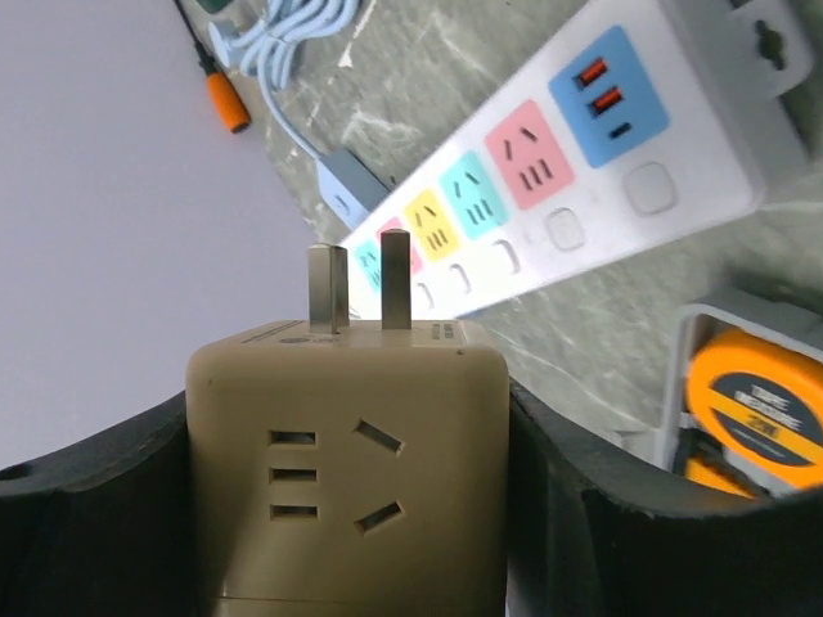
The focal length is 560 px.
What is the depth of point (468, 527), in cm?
9.4
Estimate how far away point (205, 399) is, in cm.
9.4
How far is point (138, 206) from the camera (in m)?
0.586
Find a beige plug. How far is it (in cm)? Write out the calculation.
Location: (347, 414)
Edge pixels: (188, 423), (507, 423)
Apparent size = 507 - 188 = 319 px
Actual size ~ 5.5 cm
Distance from the camera = focal length * actual size / apparent size = 560 * 5.5 / 319 = 9.7 cm
